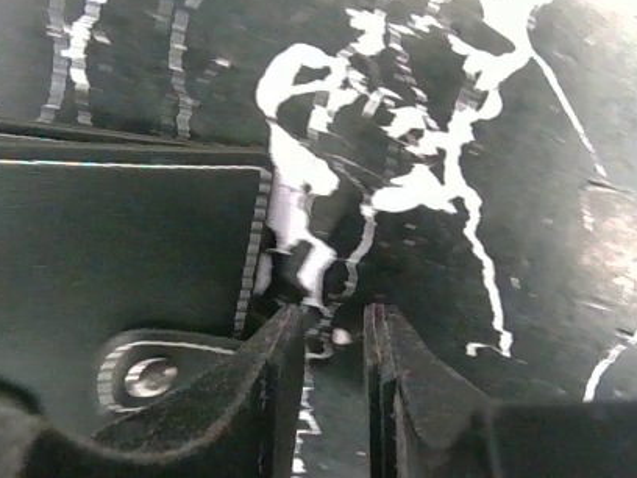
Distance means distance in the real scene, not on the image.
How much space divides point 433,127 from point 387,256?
0.112 ft

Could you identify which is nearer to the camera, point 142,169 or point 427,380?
point 427,380

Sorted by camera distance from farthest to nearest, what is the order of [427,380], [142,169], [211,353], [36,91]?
[36,91], [211,353], [142,169], [427,380]

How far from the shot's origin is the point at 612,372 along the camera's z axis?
14.5cm

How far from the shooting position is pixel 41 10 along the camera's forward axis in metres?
0.16

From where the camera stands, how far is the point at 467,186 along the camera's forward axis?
5.57 inches

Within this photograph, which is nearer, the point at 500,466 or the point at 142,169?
the point at 500,466

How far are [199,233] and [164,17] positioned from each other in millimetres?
57

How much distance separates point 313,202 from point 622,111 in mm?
74

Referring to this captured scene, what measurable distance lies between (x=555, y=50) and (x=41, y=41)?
4.97 inches

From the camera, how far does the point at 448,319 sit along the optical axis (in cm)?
15.3

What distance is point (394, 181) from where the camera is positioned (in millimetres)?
146

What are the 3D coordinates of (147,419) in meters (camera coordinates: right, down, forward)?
(-0.022, 0.023, 0.079)

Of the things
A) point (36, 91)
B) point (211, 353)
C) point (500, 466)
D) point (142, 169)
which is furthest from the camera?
point (36, 91)

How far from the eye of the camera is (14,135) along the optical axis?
117 millimetres

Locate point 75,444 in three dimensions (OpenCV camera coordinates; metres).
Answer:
(-0.015, 0.013, 0.039)

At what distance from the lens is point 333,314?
163 mm

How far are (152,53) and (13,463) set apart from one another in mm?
136

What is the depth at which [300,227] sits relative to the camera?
6.20 inches

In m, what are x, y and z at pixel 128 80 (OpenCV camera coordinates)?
(-0.047, -0.040, 0.158)

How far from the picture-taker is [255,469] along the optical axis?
0.08m

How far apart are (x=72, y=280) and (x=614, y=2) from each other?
4.76 inches
